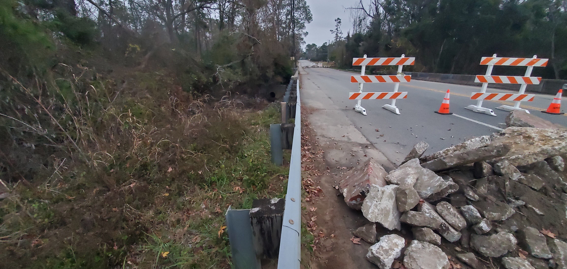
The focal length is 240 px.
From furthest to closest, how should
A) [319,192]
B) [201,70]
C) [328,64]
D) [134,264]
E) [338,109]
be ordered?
[328,64], [201,70], [338,109], [319,192], [134,264]

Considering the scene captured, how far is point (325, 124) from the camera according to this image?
666cm

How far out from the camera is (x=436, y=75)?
22516mm

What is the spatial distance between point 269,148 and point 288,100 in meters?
1.64

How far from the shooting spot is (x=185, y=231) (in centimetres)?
301

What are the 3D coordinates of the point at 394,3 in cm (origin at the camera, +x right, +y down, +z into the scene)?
(1705, -2001, 3738)

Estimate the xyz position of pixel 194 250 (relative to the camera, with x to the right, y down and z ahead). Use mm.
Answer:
(-982, 1276, 2699)

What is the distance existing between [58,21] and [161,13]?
5.08 m

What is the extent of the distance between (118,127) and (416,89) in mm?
14901

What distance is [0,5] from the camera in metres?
4.45

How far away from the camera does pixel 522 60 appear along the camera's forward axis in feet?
24.3

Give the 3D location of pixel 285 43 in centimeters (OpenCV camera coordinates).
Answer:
(15, -840, 2248)

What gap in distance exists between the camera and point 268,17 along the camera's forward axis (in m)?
17.3

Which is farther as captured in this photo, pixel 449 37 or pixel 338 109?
pixel 449 37

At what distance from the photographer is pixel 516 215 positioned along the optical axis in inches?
103

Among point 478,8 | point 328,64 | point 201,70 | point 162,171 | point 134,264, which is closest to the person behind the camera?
point 134,264

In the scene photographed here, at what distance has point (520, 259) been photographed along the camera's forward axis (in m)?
2.15

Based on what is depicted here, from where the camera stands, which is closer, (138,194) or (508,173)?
(508,173)

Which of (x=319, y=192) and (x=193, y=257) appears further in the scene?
(x=319, y=192)

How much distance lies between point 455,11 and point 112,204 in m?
30.4

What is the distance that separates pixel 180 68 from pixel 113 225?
8619 millimetres

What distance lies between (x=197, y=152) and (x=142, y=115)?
3121 millimetres

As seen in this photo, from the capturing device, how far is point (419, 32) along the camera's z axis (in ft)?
93.7
